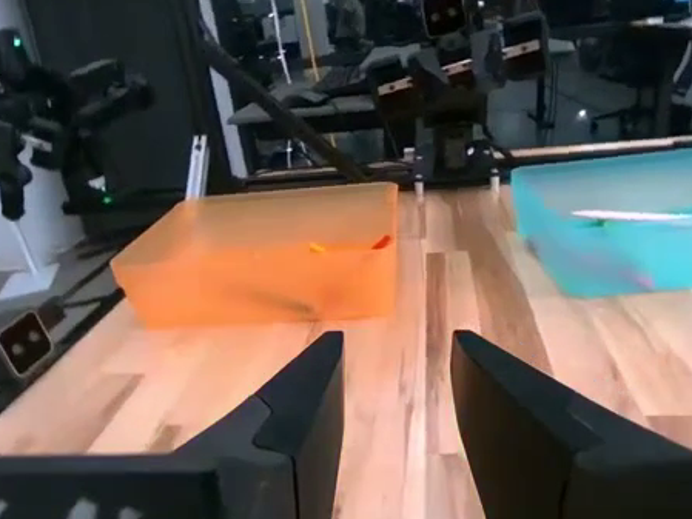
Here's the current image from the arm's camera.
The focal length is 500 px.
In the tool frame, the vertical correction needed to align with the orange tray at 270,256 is 81 mm down.
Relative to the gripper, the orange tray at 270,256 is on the left.
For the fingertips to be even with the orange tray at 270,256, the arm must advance 290 mm.
